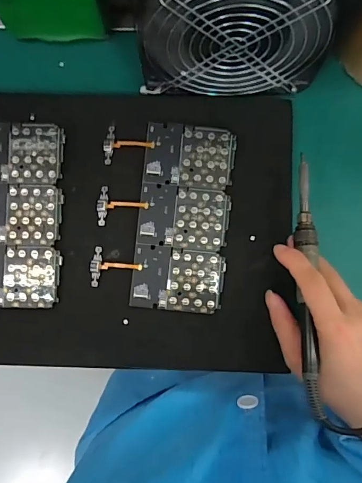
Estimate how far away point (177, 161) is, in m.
0.342
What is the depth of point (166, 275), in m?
0.337
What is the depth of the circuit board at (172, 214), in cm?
34.1
